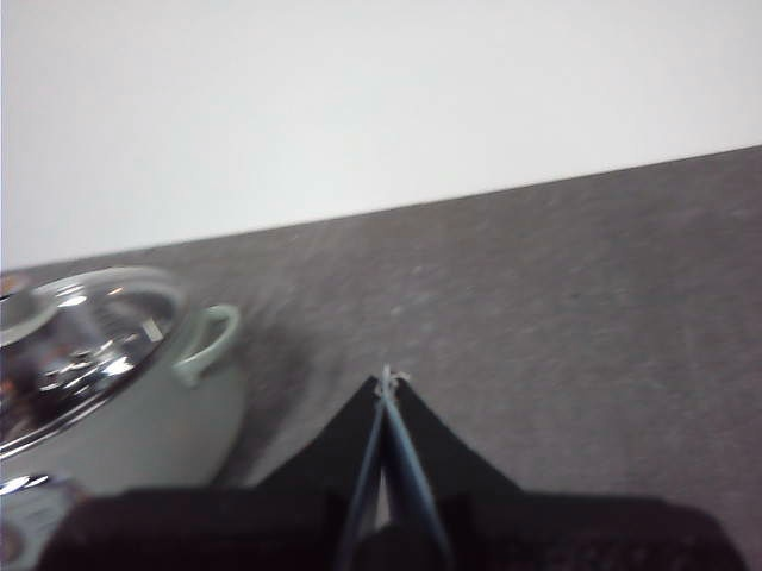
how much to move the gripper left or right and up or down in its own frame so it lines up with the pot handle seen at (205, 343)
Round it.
6 in to the left, then 5 in down

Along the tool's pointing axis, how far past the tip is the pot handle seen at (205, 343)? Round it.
10 in

